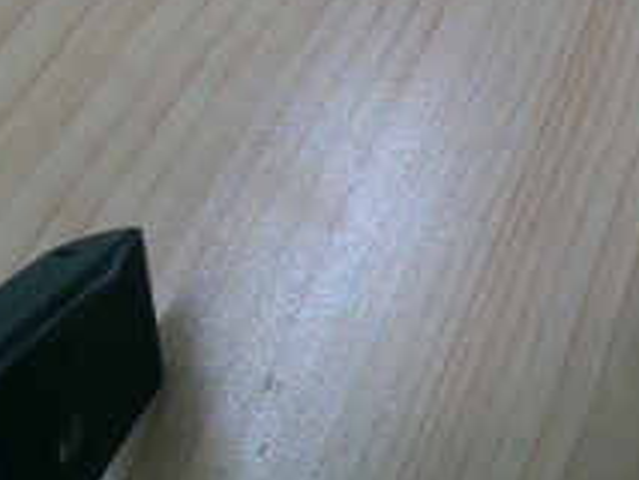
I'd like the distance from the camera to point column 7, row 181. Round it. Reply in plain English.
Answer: The camera sees point column 7, row 181 at a depth of 12cm.
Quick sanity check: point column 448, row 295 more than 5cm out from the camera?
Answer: Yes
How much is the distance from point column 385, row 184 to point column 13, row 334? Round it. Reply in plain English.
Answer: The actual distance between point column 385, row 184 and point column 13, row 334 is close to 6cm.
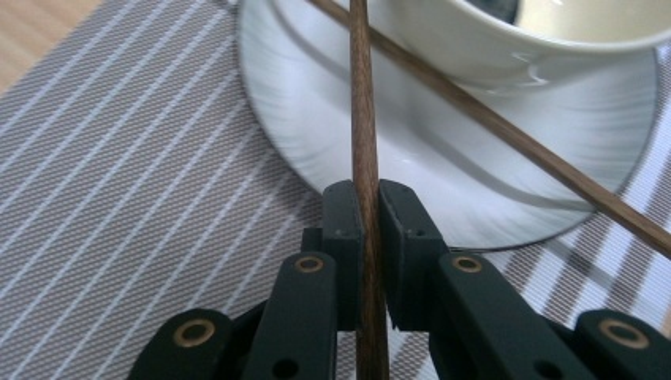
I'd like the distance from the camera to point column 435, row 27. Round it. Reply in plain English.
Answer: The camera sees point column 435, row 27 at a depth of 11cm.
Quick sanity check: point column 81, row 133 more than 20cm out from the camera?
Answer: No
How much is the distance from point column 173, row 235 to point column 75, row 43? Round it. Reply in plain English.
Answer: The actual distance between point column 173, row 235 and point column 75, row 43 is close to 11cm.
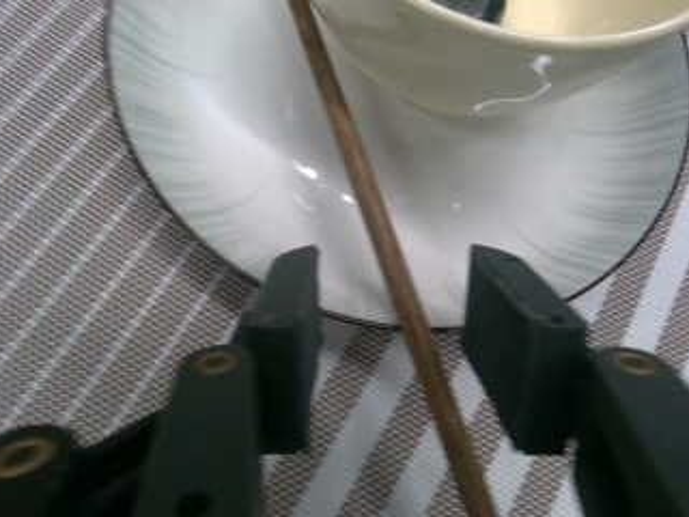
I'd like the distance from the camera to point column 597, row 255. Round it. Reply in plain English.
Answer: The camera sees point column 597, row 255 at a depth of 13cm.
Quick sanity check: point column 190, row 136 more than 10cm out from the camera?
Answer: Yes
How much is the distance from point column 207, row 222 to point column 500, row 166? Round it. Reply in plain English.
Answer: The actual distance between point column 207, row 222 and point column 500, row 166 is close to 10cm.
